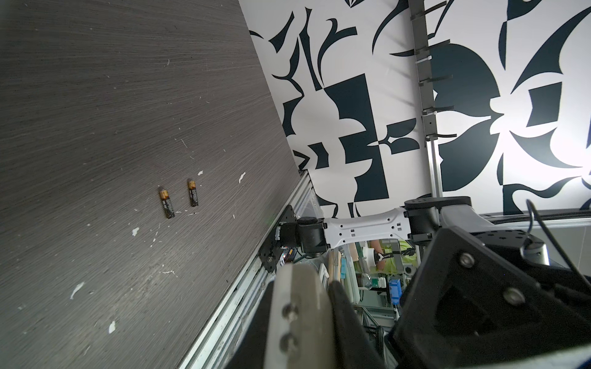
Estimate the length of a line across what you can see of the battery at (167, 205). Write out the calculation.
True size ≈ 4.7 cm
Edge pixels: (161, 187), (171, 217)
Apparent size = √((171 − 161)² + (217 − 187)²) = 32 px
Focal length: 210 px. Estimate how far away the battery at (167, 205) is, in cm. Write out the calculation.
Distance from the camera = focal length × true size / apparent size = 210 × 4.7 / 32 = 30.8 cm
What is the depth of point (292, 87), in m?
0.710
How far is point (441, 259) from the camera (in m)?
0.110
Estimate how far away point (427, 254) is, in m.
0.119
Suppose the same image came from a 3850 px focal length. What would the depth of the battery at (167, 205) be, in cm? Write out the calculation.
Distance from the camera = focal length × true size / apparent size = 3850 × 4.7 / 32 = 565.5 cm
